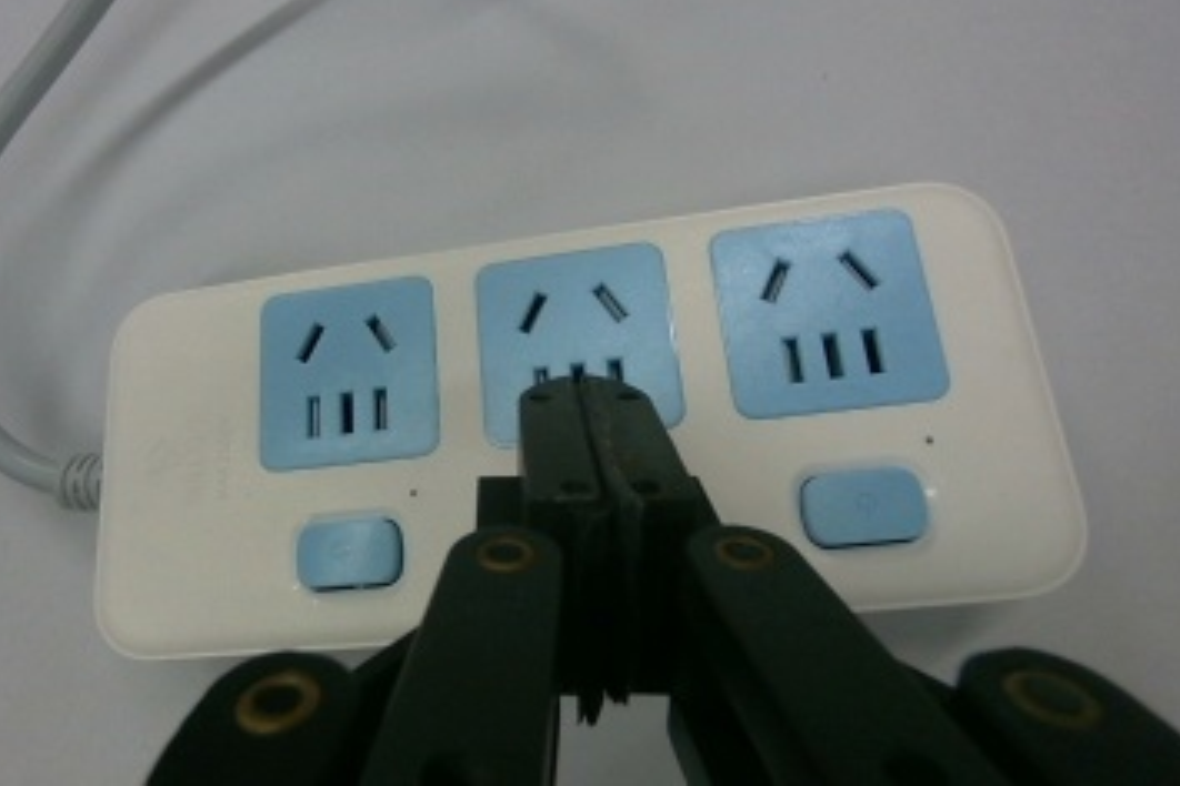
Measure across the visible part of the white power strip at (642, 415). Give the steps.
Real size ≈ 16.4 cm
Edge pixels: (106, 455), (1044, 386)
Size in the image = √((1044 − 106)² + (455 − 386)²) = 941 px
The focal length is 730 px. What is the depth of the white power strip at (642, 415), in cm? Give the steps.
Depth = focal length × real size / size in the image = 730 × 16.4 / 941 = 12.7 cm
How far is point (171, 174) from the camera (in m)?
0.19
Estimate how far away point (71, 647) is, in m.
0.16
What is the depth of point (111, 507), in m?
0.14
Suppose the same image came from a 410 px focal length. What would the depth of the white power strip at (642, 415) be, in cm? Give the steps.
Depth = focal length × real size / size in the image = 410 × 16.4 / 941 = 7.1 cm
